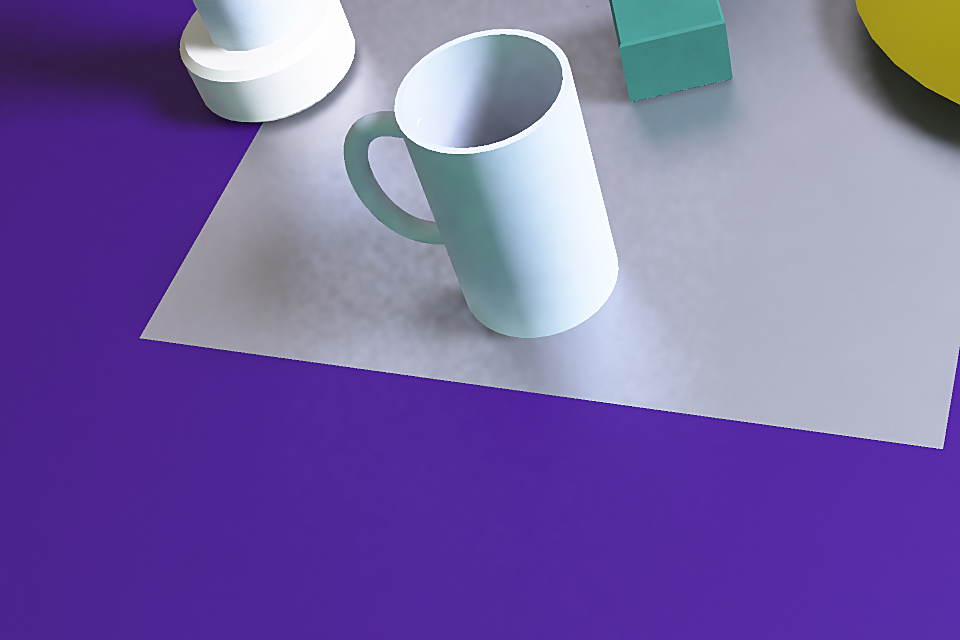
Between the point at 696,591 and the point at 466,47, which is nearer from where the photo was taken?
the point at 696,591

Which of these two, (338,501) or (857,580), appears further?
(338,501)

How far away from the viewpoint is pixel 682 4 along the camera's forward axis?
631 millimetres

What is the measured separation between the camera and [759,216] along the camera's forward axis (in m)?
0.588

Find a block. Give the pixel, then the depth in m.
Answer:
(670,45), 0.625 m

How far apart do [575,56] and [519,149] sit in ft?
0.651

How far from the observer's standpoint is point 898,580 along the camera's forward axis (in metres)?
0.471

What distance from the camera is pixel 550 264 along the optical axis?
0.543 m

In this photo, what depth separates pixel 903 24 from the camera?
61.9 cm

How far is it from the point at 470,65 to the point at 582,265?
90mm

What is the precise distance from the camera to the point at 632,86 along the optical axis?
0.642 meters

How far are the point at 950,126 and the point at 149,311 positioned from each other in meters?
0.364

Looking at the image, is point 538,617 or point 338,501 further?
point 338,501

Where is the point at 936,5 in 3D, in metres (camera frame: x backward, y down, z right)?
(-0.630, -0.142, 0.206)

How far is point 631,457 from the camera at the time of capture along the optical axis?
20.78 inches

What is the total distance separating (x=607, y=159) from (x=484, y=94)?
94 millimetres

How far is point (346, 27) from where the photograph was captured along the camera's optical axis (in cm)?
70.8

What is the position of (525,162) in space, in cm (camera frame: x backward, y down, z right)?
(-50.2, -5.7, 1.6)
